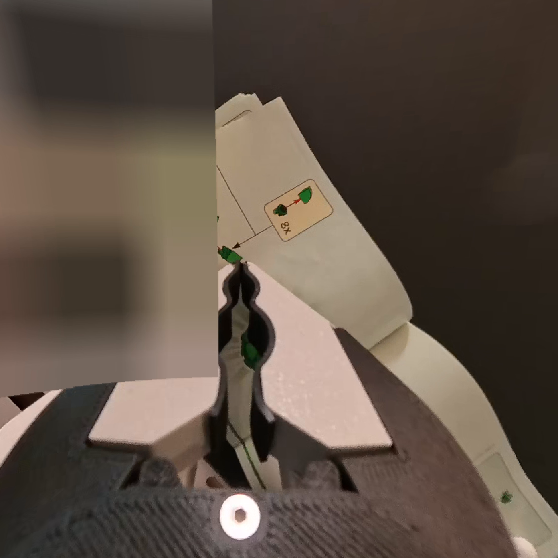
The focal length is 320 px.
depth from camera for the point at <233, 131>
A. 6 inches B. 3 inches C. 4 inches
A

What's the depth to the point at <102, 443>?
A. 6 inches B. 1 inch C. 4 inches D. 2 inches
D

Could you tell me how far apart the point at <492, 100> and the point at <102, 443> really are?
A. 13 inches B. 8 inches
B

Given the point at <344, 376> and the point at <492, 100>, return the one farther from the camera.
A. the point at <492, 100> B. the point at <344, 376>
A

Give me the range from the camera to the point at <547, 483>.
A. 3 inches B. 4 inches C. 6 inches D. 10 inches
C

